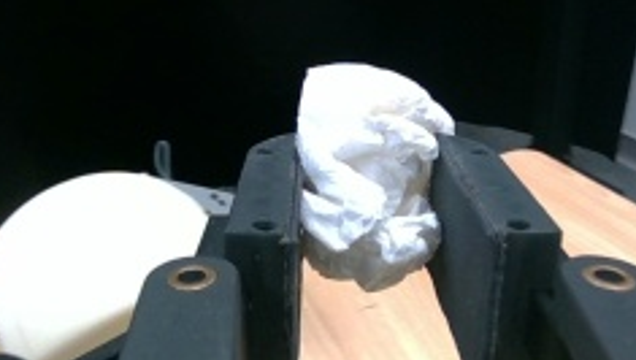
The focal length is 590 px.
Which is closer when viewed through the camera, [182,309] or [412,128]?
[182,309]

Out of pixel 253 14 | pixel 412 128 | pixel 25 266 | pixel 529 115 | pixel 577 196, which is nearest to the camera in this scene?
pixel 412 128

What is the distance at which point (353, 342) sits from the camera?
0.45 metres

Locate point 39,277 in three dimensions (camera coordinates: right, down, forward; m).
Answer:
(-0.098, 0.034, 0.209)

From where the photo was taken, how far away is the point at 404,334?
1.492ft

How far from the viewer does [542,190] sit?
0.61m

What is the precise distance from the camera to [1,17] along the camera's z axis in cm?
104.9

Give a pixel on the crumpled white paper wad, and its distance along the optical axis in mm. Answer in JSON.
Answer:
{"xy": [369, 171], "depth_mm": 95}

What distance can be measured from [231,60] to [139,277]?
112.3 cm

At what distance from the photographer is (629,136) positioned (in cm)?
173.3

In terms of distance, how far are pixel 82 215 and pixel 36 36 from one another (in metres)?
1.01

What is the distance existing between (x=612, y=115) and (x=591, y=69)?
0.439ft

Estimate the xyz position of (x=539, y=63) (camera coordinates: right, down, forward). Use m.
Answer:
(0.596, -0.313, 1.561)

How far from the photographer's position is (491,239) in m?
0.07

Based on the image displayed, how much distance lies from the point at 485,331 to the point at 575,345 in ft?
0.05

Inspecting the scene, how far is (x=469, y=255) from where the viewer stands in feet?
0.27

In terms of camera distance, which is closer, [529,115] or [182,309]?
[182,309]

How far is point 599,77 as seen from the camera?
58.75 inches
